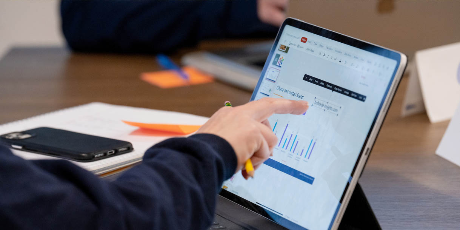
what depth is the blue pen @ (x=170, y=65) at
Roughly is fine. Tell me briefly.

Seen from the camera, the blue pen @ (x=170, y=65) lies at a depth of 124 cm.

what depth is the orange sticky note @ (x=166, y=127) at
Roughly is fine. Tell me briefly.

Seen from the camera, the orange sticky note @ (x=166, y=127) lies at a depth of 84 cm.

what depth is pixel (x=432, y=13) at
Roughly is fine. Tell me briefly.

Seen from the camera, pixel (x=432, y=13) lies at a depth of 95 cm.

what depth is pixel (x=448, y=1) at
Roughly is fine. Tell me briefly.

Seen from the camera, pixel (x=448, y=1) lies at a depth of 93 cm.

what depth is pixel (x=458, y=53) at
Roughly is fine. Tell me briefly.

Seen from the camera, pixel (x=458, y=53) lies at a depth of 90 cm.

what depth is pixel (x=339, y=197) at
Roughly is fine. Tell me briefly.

Seen from the camera, pixel (x=339, y=197) lies at a depth of 64 cm.

